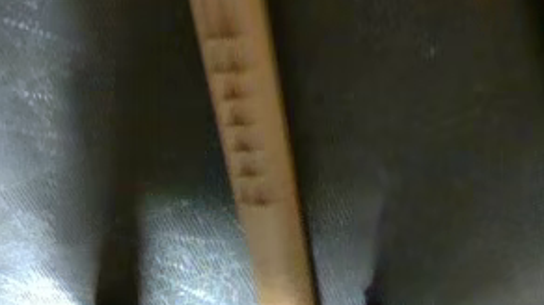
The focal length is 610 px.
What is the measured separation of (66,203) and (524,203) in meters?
0.063

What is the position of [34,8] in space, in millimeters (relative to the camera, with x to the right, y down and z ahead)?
(-29, -17, 71)

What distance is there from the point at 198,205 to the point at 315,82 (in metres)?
0.023

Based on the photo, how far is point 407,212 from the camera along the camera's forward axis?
0.282 ft

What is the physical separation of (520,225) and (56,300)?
0.069 metres

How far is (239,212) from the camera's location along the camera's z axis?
0.273 feet

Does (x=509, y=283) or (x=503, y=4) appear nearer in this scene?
(x=503, y=4)

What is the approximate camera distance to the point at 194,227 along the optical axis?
0.085 metres

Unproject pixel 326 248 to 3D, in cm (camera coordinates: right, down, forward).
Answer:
(0.8, 1.4, 8.7)

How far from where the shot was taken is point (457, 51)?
0.074 m

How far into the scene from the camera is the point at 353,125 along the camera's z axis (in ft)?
0.258

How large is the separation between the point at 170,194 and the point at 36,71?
24 millimetres

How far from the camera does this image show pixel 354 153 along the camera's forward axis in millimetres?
81

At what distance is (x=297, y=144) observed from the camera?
79 millimetres

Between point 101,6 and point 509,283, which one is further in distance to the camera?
point 509,283

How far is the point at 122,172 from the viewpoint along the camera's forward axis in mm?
81

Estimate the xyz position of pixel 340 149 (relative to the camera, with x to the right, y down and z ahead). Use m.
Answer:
(0.009, 0.000, 0.080)

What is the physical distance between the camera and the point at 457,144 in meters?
0.081
